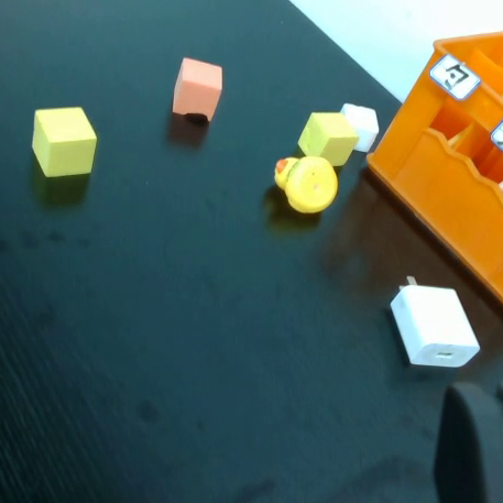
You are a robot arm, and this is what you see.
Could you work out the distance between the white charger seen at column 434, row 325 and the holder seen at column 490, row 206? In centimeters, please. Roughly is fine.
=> roughly 13 cm
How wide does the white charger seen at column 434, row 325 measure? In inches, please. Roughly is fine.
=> Around 2 in, I'd say.
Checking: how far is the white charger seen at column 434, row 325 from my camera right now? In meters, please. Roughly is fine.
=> 0.49 m.
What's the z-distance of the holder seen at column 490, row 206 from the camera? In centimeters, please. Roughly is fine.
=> About 55 cm from the camera.
